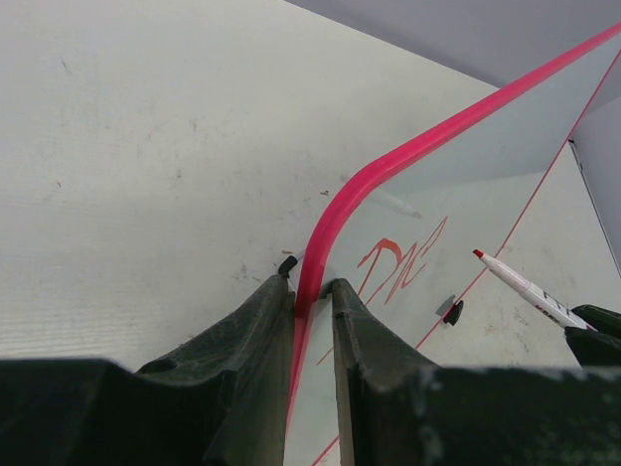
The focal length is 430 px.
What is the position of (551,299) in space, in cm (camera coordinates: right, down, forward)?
(13.2, 3.6, 22.9)

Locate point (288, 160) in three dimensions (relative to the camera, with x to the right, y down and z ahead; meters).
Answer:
(-0.023, -0.079, 0.471)

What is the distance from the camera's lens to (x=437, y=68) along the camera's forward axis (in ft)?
2.333

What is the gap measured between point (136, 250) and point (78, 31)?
0.219 m

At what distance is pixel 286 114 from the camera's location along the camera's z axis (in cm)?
49.5

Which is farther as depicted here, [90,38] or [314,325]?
[90,38]

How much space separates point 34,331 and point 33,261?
50mm

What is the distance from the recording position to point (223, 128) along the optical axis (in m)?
0.442

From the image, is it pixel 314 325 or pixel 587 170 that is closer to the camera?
pixel 314 325

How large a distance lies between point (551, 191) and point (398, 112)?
1.189 feet

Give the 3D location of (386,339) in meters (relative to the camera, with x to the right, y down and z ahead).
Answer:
(0.016, 0.022, 0.090)

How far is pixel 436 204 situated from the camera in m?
0.189

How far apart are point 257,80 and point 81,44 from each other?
17.7cm

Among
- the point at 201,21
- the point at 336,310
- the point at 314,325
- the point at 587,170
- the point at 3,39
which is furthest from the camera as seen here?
the point at 587,170

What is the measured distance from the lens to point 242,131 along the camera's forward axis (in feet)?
1.489

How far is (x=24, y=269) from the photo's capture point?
1.012ft

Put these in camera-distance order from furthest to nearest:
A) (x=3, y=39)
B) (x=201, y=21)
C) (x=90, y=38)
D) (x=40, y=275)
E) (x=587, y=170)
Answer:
1. (x=587, y=170)
2. (x=201, y=21)
3. (x=90, y=38)
4. (x=3, y=39)
5. (x=40, y=275)

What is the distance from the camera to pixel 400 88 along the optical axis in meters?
0.635

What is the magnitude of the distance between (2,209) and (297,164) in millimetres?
270

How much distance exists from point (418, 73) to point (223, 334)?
0.671m

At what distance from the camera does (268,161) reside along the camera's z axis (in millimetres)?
457

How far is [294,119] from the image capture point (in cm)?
49.9

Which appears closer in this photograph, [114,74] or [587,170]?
[114,74]
